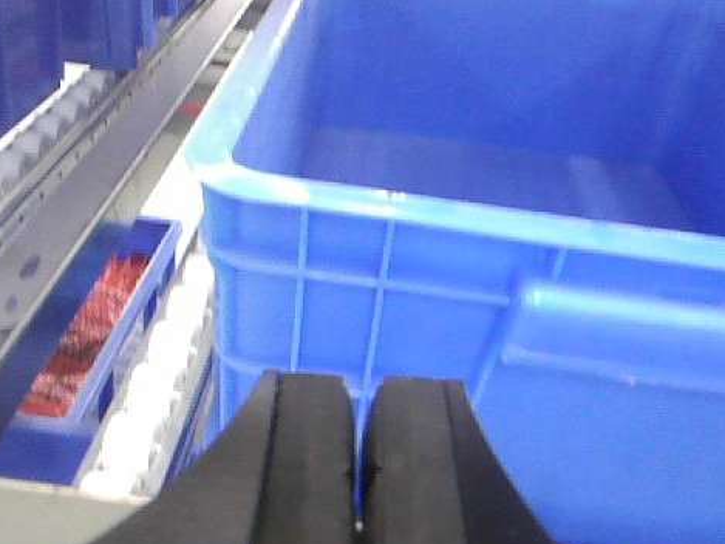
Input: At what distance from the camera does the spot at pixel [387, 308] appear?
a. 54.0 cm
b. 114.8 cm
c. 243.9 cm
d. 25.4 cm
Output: d. 25.4 cm
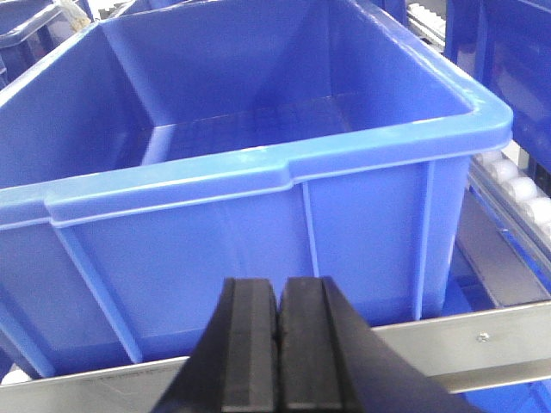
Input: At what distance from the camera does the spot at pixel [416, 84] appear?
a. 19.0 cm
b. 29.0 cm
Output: b. 29.0 cm
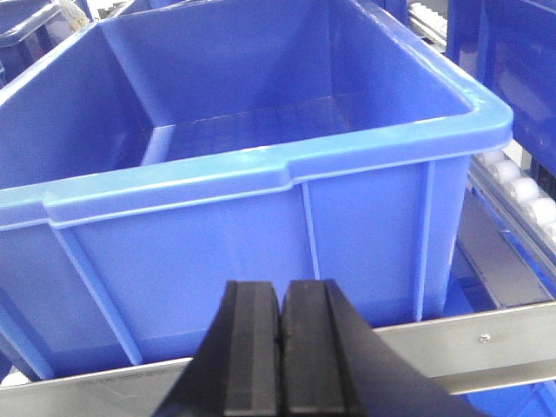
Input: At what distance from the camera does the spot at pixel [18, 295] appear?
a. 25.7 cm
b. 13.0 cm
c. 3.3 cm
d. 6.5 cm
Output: a. 25.7 cm
